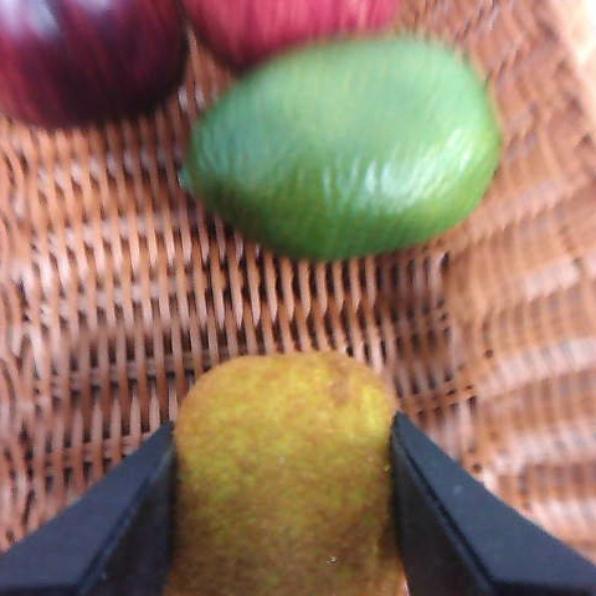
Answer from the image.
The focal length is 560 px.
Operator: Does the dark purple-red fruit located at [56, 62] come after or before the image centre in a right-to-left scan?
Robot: after
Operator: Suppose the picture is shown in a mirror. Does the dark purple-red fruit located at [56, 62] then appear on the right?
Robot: yes
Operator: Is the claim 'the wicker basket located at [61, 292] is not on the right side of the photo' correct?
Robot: yes
